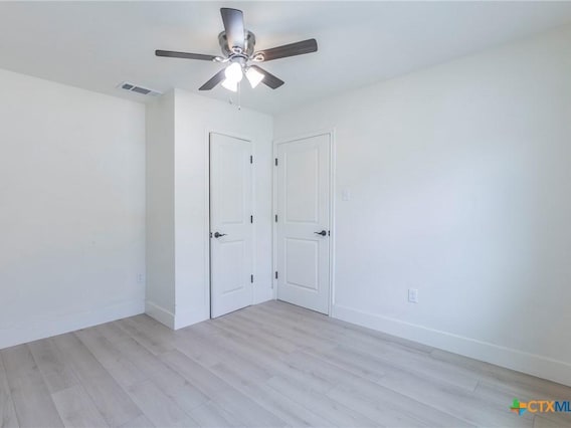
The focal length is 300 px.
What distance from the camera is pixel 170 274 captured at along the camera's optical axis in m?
3.13

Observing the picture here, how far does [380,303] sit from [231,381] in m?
1.68

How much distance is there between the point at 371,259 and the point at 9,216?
138 inches

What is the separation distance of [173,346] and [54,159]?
2179mm

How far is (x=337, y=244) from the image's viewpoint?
3.42 m

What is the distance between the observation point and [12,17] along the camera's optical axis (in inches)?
74.1

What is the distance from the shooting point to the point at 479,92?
98.8 inches

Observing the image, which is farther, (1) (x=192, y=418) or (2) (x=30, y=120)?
(2) (x=30, y=120)

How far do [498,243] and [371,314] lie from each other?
4.39 feet

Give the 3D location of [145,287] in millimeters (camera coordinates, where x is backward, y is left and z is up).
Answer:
(-3524, 1705, -897)

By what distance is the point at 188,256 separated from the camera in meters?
3.18

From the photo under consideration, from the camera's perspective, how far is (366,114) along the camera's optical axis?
3.17 metres

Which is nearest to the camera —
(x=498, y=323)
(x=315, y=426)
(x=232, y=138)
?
(x=315, y=426)

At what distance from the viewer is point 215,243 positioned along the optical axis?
3410 millimetres

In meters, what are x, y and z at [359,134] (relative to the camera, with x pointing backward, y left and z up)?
(-3.24, -0.79, 0.86)

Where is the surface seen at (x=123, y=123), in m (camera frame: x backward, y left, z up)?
(-3.33, 1.87, 1.04)

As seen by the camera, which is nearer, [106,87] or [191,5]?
[191,5]

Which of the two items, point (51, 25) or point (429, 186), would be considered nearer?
point (51, 25)

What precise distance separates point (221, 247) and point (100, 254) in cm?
132

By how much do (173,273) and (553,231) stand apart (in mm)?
3276

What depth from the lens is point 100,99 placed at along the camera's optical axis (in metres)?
3.13

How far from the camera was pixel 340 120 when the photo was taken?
338cm

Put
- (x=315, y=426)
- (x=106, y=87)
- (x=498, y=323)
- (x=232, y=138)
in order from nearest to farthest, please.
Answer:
(x=315, y=426) < (x=498, y=323) < (x=106, y=87) < (x=232, y=138)
